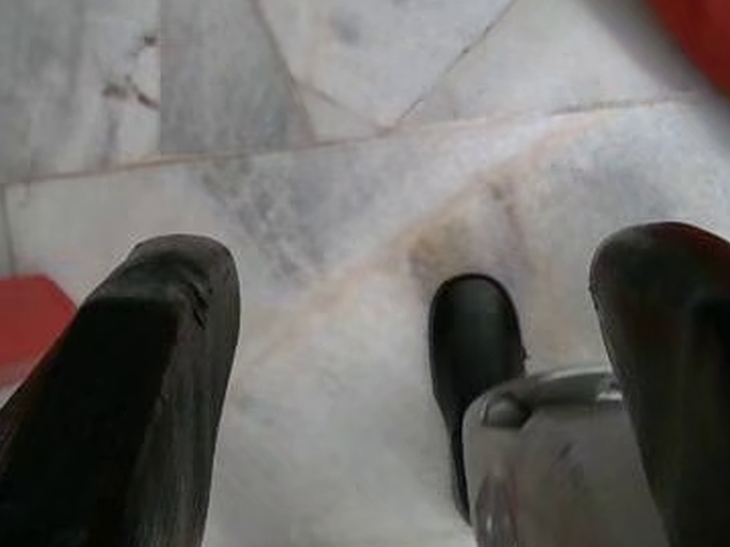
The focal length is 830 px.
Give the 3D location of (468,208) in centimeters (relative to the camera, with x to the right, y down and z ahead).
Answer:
(7.8, -5.1, 62.7)

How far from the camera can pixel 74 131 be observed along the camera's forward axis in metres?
0.63

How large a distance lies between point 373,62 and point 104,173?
0.23 meters

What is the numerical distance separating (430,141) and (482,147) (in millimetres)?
41

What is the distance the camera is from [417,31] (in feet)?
2.02

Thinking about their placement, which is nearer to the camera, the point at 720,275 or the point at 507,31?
the point at 720,275

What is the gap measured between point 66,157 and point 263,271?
0.595 ft

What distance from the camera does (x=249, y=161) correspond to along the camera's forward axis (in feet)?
2.07

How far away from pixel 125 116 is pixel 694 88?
0.44m

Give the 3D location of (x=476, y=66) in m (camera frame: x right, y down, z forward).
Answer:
(0.084, -0.160, 0.616)

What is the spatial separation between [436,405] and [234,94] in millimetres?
289

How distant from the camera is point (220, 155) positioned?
24.83 inches

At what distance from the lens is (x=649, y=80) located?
0.61 meters

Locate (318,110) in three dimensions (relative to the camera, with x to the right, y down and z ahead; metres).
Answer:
(-0.038, -0.127, 0.624)

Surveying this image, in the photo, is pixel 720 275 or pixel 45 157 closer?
pixel 720 275

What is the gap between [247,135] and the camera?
62.8 centimetres

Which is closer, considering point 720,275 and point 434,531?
point 720,275

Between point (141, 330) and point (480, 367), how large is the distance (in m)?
0.54

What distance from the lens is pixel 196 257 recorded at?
0.09m

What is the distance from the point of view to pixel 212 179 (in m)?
0.63

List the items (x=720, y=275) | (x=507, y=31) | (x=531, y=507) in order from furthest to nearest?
1. (x=507, y=31)
2. (x=531, y=507)
3. (x=720, y=275)

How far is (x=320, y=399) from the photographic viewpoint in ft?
2.11

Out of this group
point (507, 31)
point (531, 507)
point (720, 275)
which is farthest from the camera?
point (507, 31)
